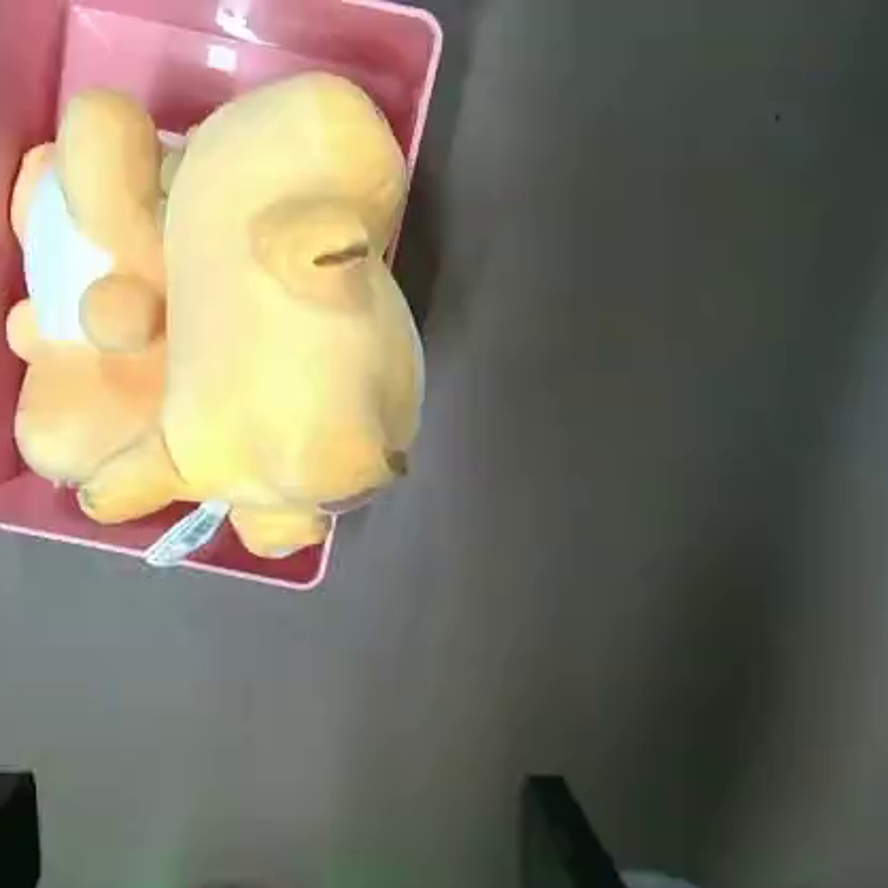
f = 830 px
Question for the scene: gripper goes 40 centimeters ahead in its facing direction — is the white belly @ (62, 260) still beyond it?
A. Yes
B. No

B

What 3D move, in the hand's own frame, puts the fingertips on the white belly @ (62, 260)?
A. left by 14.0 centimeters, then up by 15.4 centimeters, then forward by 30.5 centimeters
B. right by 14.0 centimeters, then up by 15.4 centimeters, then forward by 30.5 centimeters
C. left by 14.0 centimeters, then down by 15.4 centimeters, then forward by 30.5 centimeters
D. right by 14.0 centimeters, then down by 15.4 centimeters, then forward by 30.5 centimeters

A

